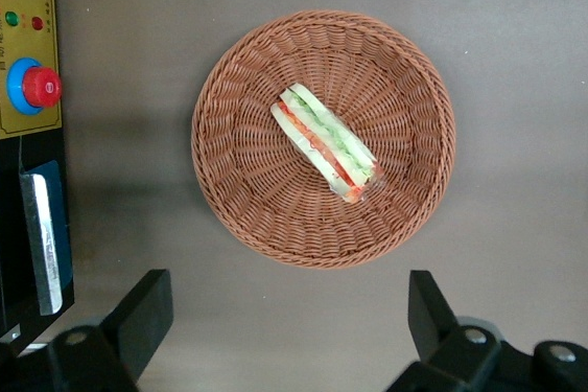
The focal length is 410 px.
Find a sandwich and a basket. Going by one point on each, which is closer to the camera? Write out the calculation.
Sandwich: at (325, 143), depth ≈ 41.0 cm
Basket: at (237, 203), depth ≈ 48.1 cm
Comparison: 41.0 < 48.1
Closer to the camera: sandwich
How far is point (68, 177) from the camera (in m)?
0.51
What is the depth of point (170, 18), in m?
0.47
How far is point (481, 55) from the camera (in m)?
0.48
